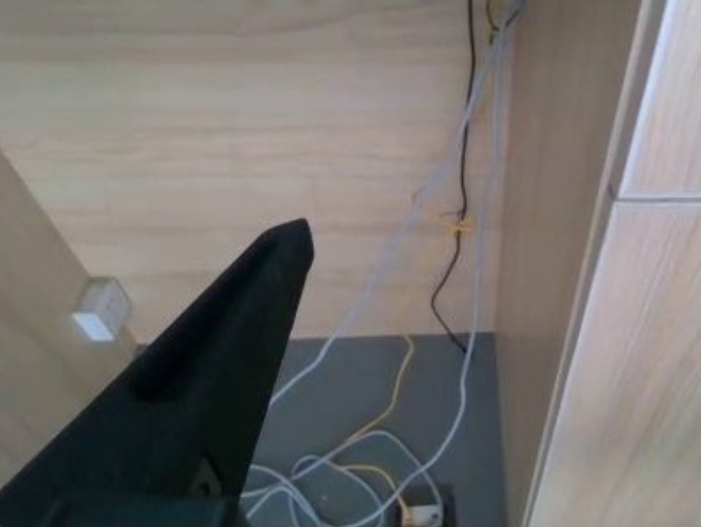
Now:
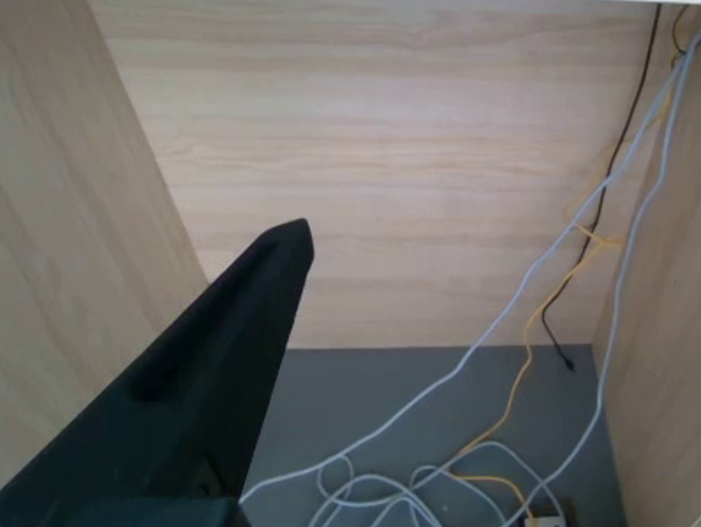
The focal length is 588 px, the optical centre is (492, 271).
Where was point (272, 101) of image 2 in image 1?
[108, 92]
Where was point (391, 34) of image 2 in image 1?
[208, 22]
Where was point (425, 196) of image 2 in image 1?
[285, 185]
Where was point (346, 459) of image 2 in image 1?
hidden
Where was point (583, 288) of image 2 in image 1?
[469, 276]
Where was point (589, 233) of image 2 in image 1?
[457, 219]
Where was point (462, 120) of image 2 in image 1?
[302, 107]
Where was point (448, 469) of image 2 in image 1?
[331, 459]
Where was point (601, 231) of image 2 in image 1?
[472, 218]
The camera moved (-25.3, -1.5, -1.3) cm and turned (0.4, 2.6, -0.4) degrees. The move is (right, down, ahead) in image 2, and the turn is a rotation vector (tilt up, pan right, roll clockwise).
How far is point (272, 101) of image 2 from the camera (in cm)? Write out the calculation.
Same point in image 1: (108, 92)
Lens distortion: small
Corrected for the turn = (108, 92) rotated by (-0.4, -2.6, 0.4) degrees = (71, 88)
Disparity in x = 71 - 272 = -201 px
Pixels from centre = 71 - 492 = -421 px
Depth = (focal length * move right - pixels from centre * move ahead) / disparity = (588 * (-25.3) - (-421) * (-1.3)) / (-201) = (-14876.4 - 547.3) / (-201) = -15423.7 / (-201) = 76.7 cm
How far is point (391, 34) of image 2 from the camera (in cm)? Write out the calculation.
Same point in image 1: (208, 22)
Lens distortion: small
Corrected for the turn = (208, 22) rotated by (-0.4, -2.6, 0.4) degrees = (177, 19)
Disparity in x = 177 - 391 = -214 px
Pixels from centre = 177 - 492 = -315 px
Depth = (focal length * move right - pixels from centre * move ahead) / disparity = (588 * (-25.3) - (-315) * (-1.3)) / (-214) = (-14876.4 - 409.5) / (-214) = -15285.9 / (-214) = 71.4 cm
